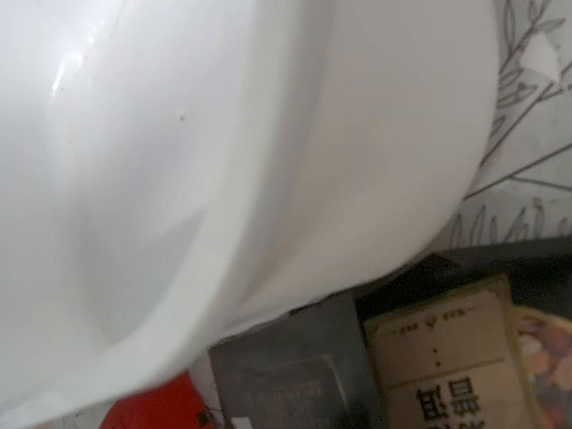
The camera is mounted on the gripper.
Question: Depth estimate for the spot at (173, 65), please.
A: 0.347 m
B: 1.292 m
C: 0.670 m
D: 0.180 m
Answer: D

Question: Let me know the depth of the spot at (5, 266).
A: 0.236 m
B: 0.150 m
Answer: A

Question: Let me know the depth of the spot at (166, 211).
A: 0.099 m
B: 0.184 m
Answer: B

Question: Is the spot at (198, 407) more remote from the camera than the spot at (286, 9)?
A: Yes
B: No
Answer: A

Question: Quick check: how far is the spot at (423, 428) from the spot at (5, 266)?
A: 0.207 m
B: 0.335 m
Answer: A

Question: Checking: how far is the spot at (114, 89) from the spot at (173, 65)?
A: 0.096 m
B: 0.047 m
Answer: B

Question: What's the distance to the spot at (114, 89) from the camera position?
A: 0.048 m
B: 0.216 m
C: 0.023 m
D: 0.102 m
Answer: B

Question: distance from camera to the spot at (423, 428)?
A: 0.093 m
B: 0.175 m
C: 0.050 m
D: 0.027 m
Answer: A

